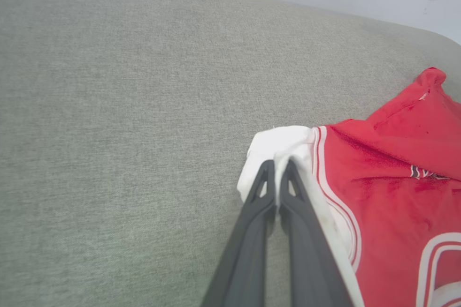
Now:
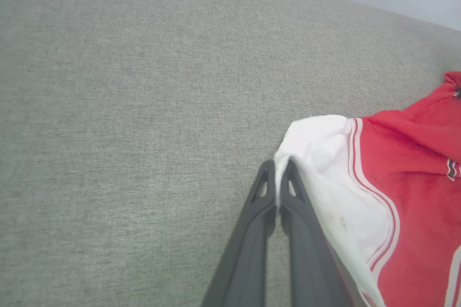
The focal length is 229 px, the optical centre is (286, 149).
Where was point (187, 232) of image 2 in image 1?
[147, 254]
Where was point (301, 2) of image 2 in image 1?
[264, 11]
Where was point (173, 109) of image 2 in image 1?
[130, 130]
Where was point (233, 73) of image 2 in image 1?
[193, 88]
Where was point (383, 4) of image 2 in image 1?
[352, 8]
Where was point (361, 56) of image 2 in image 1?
[325, 62]
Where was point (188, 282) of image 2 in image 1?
[150, 305]
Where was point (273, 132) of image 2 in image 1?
[235, 145]
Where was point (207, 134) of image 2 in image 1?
[166, 152]
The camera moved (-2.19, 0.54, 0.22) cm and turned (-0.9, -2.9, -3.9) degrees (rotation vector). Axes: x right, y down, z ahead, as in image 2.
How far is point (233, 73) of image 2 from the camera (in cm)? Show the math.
In image 1: (193, 88)
Lens distortion: small
Corrected for the turn = (193, 88) rotated by (0.9, 2.9, 3.9) degrees = (210, 80)
Shift in x = 210 - 233 = -23 px
Pixels from centre = 210 - 286 = -76 px
Depth = (focal length * move right - pixels from centre * move ahead) / shift = (229 * (-2.19) - (-76) * 0.22) / (-23) = (-501.51 - (-16.72)) / (-23) = -484.79 / (-23) = 21.1 cm
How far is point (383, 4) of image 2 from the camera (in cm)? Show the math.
In image 1: (352, 8)
Lens distortion: small
Corrected for the turn = (352, 8) rotated by (0.9, 2.9, 3.9) degrees = (375, 6)
Shift in x = 375 - 383 = -8 px, too small to triangulate
Depth by eye: about 61.4 cm
